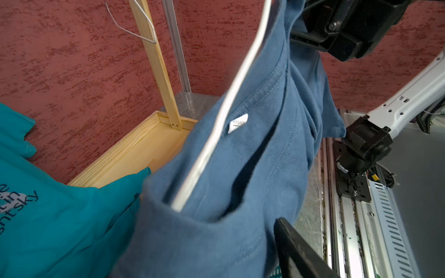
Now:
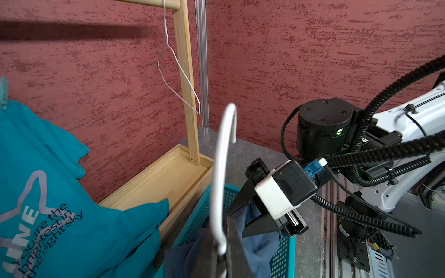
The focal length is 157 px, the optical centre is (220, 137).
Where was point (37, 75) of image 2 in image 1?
out of view
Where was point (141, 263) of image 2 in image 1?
[122, 235]
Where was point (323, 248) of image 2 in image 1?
[321, 189]
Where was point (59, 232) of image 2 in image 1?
[7, 218]
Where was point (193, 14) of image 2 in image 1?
out of view
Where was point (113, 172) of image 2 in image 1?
[81, 149]
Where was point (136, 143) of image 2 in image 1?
[103, 113]
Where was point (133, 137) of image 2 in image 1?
[96, 105]
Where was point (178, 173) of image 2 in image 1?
[159, 141]
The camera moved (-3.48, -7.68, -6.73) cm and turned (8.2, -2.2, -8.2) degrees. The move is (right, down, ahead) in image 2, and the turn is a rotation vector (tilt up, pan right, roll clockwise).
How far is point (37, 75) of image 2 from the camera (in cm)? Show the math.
Match in image 1: out of view, so can't triangulate
Estimated depth ≈ 35.5 cm
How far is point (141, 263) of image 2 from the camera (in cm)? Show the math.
Match in image 1: (122, 235)
Lens distortion: small, but non-square pixels can throw off triangulation
Estimated depth ≈ 38.4 cm
